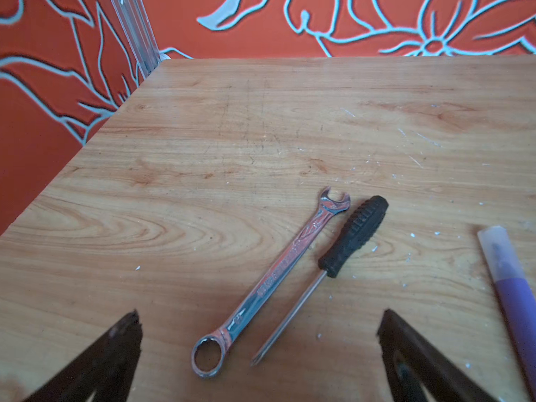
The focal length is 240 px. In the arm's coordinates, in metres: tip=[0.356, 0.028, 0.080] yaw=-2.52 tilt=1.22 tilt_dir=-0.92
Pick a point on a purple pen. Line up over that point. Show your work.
Purple pen: pixel (534, 337)
Spot straight below the gripper: (265, 361)
Gap right in the picture ≈ 0.148 m
Gap up in the picture ≈ 0.004 m
Picture right, in the arm's axes = (cos(yaw), sin(yaw)) = (cos(-2.52), sin(-2.52)) = (-0.813, -0.582)
Picture up, in the arm's axes = (-sin(yaw), cos(yaw)) = (0.582, -0.813)
Move = gap right × picture right + gap up × picture up = 0.148 × (-0.813, -0.582) + 0.004 × (0.582, -0.813) = (-0.118, -0.089) m
New position = tip + move = (0.356, 0.028) + (-0.118, -0.089) = (0.238, -0.061) m
Distance to move = √((-0.118)² + (-0.089)²) = 0.148 m
Lined up already (within 0.02 m)? 0.148 ≥ 0.02, so no
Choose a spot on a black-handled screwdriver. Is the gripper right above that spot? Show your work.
Black-handled screwdriver: pixel (337, 256)
Spot straight below the gripper: (265, 361)
Gap right in the picture ≈ 0.054 m
Gap up in the picture ≈ 0.055 m
Picture right, in the arm's axes = (cos(yaw), sin(yaw)) = (cos(-2.52), sin(-2.52)) = (-0.813, -0.582)
Picture up, in the arm's axes = (-sin(yaw), cos(yaw)) = (0.582, -0.813)
Move = gap right × picture right + gap up × picture up = 0.054 × (-0.813, -0.582) + 0.055 × (0.582, -0.813) = (-0.012, -0.076) m
New position = tip + move = (0.356, 0.028) + (-0.012, -0.076) = (0.344, -0.048) m
Distance to move = √((-0.012)² + (-0.076)²) = 0.077 m
Lined up (within 0.02 m)? 0.077 ≥ 0.02, so no
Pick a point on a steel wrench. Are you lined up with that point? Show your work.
Steel wrench: pixel (274, 282)
Spot straight below the gripper: (265, 361)
Gap right in the picture ≈ 0.009 m
Gap up in the picture ≈ 0.043 m
Picture right, in the arm's axes = (cos(yaw), sin(yaw)) = (cos(-2.52), sin(-2.52)) = (-0.813, -0.582)
Picture up, in the arm's axes = (-sin(yaw), cos(yaw)) = (0.582, -0.813)
Move = gap right × picture right + gap up × picture up = 0.009 × (-0.813, -0.582) + 0.043 × (0.582, -0.813) = (0.018, -0.040) m
New position = tip + move = (0.356, 0.028) + (0.018, -0.040) = (0.374, -0.012) m
Distance to move = √(0.018² + (-0.040)²) = 0.044 m
Lined up (within 0.02 m)? 0.044 ≥ 0.02, so no
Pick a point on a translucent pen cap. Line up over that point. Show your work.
Translucent pen cap: pixel (500, 252)
Spot straight below the gripper: (265, 361)
Gap right in the picture ≈ 0.162 m
Gap up in the picture ≈ 0.051 m
Picture right, in the arm's axes = (cos(yaw), sin(yaw)) = (cos(-2.52), sin(-2.52)) = (-0.813, -0.582)
Picture up, in the arm's axes = (-sin(yaw), cos(yaw)) = (0.582, -0.813)
Move = gap right × picture right + gap up × picture up = 0.162 × (-0.813, -0.582) + 0.051 × (0.582, -0.813) = (-0.102, -0.136) m
New position = tip + move = (0.356, 0.028) + (-0.102, -0.136) = (0.254, -0.108) m
Distance to move = √((-0.102)² + (-0.136)²) = 0.170 m
Lined up already (within 0.02 m)? 0.170 ≥ 0.02, so no
